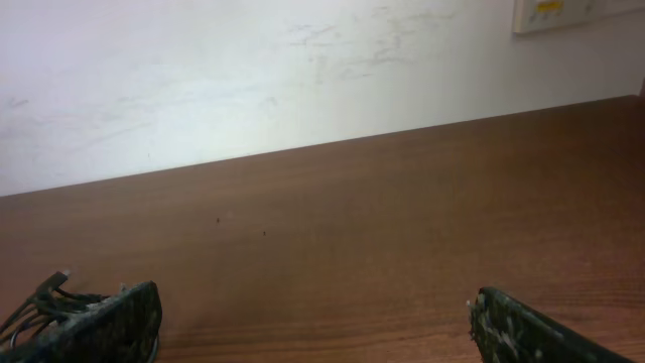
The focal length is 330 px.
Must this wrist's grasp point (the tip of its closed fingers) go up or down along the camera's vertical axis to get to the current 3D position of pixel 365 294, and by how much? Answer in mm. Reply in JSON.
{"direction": "down", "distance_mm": 73}

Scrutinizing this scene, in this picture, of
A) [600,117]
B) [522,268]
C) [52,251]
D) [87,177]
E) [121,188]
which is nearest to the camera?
[522,268]

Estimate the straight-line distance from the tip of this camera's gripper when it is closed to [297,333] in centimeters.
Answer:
21.3

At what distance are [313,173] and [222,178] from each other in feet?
0.548

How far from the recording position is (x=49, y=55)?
546 millimetres

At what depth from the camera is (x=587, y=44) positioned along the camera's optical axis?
54.7cm

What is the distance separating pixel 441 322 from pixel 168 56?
22.00 inches

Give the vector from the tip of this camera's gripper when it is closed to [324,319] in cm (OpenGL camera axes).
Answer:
(0.4, -8.9, -19.7)

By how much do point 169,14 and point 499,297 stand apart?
23.66 inches

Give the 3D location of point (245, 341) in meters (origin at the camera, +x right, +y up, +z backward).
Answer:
(-0.065, -0.141, -0.284)

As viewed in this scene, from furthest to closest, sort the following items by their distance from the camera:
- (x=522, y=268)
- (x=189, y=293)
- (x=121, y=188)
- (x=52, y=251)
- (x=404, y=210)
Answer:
(x=121, y=188) → (x=52, y=251) → (x=404, y=210) → (x=189, y=293) → (x=522, y=268)

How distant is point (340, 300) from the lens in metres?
0.305

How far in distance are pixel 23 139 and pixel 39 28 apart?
219 millimetres

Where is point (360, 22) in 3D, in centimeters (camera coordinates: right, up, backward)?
(6.6, 25.6, -53.0)

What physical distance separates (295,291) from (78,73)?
547 millimetres

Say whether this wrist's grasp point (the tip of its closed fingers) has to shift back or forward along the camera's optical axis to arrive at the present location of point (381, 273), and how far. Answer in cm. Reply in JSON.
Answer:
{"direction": "forward", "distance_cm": 23.1}

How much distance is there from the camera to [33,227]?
21.09 inches

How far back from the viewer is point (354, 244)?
1.214ft

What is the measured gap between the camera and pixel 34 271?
428mm

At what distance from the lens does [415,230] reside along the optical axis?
1.223ft

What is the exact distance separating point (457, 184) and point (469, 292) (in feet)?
0.602

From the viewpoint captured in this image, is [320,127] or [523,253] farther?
[320,127]

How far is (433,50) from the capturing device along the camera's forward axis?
0.551 m

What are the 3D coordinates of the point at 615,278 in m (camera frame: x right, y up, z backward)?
(0.253, -0.084, -0.277)

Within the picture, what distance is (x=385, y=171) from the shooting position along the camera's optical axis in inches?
19.63

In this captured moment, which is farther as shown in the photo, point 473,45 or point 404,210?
point 473,45

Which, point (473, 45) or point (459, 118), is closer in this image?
point (473, 45)
